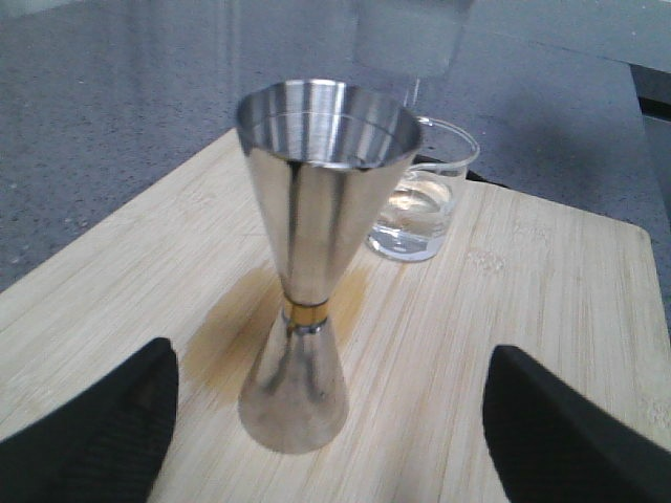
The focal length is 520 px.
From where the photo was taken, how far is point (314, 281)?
14.1 cm

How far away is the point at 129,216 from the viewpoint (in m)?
0.268

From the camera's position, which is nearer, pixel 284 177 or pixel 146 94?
pixel 284 177

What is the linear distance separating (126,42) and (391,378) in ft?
1.496

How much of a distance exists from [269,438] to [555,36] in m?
0.748

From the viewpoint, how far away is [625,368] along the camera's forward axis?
0.228 metres

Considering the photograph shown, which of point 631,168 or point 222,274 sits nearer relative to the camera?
point 222,274

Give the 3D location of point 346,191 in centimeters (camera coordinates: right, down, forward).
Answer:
(0.2, -0.9, 11.2)

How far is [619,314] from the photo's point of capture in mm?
256

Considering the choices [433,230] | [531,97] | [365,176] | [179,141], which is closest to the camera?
[365,176]

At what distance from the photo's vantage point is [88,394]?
0.087 metres

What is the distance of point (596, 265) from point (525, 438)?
21.9cm

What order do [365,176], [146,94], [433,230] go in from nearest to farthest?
[365,176], [433,230], [146,94]

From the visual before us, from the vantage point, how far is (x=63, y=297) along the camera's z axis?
21.9 centimetres

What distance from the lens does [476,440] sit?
0.190 m

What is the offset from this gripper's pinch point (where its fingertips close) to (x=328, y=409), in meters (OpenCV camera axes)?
(-0.002, 0.029, 0.062)

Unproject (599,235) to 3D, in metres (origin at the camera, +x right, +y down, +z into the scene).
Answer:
(0.157, 0.003, 0.311)

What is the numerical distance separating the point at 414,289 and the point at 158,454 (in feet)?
0.542

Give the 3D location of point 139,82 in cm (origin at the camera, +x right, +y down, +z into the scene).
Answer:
(-16.7, -12.6, 44.4)

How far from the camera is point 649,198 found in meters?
0.395

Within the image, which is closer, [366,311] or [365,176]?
[365,176]

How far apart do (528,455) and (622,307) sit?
0.646ft

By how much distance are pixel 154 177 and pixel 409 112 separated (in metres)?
0.241

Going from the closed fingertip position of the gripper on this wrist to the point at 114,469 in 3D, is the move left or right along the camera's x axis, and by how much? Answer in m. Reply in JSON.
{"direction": "left", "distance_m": 0.035}

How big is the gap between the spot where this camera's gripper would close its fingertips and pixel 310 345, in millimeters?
48

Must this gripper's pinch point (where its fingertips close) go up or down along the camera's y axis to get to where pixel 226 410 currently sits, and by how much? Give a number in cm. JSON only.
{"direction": "down", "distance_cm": 3.2}

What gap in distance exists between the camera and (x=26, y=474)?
6.5 cm
